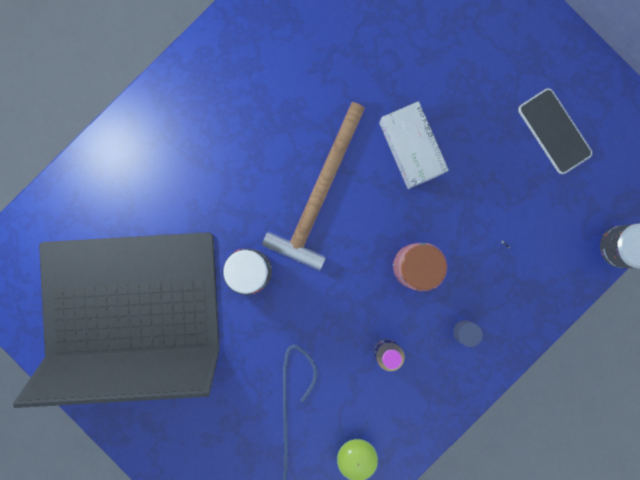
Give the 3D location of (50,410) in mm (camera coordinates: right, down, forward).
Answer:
(-659, 417, 2302)

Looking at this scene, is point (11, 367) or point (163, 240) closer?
point (163, 240)

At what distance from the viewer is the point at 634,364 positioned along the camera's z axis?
2.303m

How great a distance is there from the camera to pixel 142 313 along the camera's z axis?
1640 mm

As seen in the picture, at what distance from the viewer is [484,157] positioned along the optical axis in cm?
165.7

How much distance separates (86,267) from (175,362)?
23.6cm

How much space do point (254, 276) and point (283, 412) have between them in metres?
0.265

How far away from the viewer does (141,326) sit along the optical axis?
64.58 inches

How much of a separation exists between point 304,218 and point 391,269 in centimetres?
17.8

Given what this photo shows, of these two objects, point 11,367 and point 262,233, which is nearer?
point 262,233

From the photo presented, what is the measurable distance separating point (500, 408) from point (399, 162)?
92.8 centimetres

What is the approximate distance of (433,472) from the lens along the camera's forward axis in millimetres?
2299

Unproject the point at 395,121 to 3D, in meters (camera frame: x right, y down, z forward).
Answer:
(0.127, -0.200, 1.587)

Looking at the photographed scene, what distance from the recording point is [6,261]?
1.655 meters

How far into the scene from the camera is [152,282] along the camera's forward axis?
5.386ft

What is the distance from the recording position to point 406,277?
4.972 feet

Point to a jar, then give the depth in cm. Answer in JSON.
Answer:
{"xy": [420, 266], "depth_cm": 151.6}

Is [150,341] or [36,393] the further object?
[150,341]
